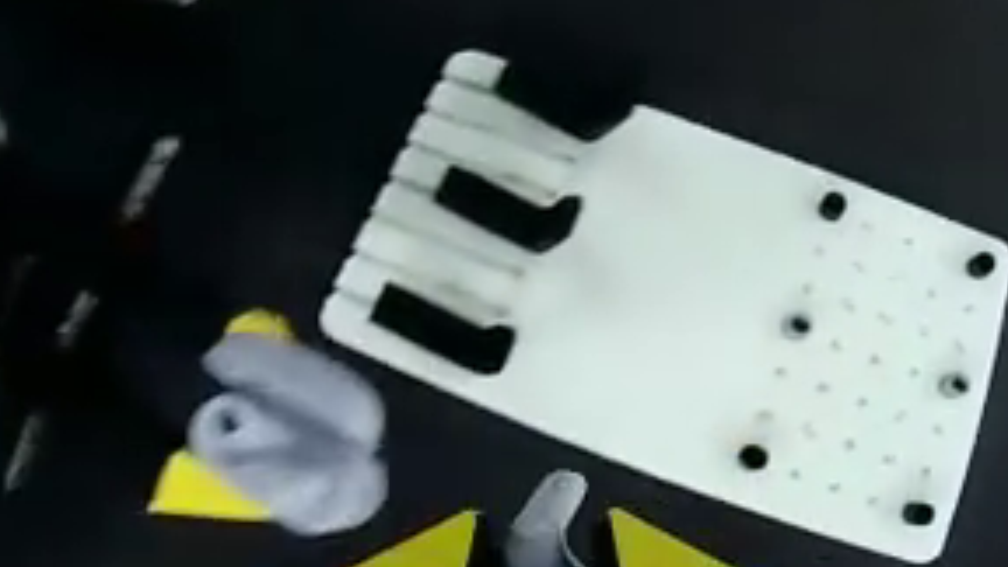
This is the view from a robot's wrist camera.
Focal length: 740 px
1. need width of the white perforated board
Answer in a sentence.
The real-world width of the white perforated board is close to 0.156 m.
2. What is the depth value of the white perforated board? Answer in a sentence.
From the look of it, the white perforated board is 0.312 m from the camera.
